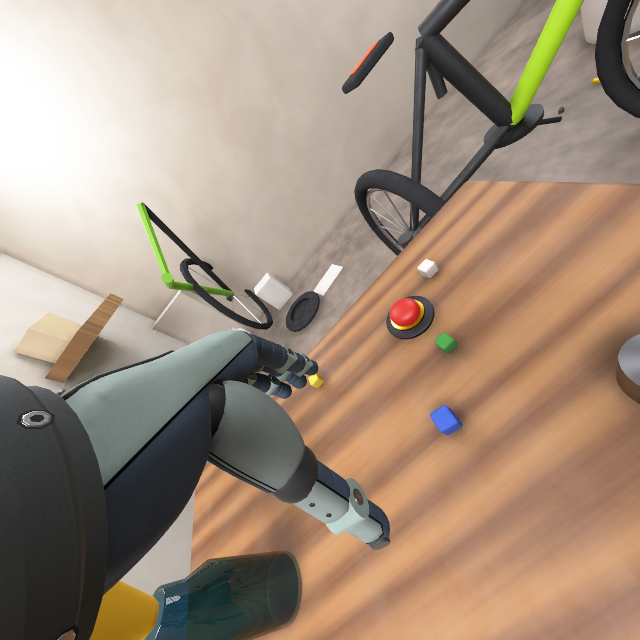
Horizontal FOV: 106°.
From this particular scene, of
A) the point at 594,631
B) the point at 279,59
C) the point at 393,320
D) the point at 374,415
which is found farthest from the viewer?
the point at 279,59

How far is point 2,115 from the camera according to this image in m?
1.43

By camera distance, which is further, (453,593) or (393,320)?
(393,320)

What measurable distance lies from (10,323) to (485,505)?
2274 millimetres

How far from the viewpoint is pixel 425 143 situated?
208.7 centimetres

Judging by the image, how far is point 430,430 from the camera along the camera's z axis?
251 mm

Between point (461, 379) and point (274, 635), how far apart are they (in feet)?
1.12

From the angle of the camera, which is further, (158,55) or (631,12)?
(158,55)

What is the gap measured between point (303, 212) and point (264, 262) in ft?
2.03

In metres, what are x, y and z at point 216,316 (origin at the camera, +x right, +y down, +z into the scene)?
(-1.020, -0.034, 2.350)

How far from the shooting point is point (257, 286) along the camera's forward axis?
232.4 cm

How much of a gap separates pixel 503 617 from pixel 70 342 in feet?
5.91

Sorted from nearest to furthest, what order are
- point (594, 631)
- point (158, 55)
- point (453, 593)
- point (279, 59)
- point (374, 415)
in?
point (594, 631), point (453, 593), point (374, 415), point (158, 55), point (279, 59)

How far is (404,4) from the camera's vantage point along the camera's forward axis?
1.83 m

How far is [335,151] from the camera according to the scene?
2149 mm

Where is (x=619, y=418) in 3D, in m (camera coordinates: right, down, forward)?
(0.217, 0.071, 0.173)

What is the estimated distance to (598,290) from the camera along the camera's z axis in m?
0.21

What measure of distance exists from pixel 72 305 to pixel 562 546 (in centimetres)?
259.7

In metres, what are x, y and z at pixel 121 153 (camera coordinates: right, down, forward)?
(-1.397, -1.172, 1.679)

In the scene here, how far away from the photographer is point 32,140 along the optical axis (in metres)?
1.51

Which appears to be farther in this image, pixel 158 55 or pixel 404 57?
pixel 404 57

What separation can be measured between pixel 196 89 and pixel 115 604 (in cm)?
244.4

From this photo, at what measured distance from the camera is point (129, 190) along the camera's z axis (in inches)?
70.38
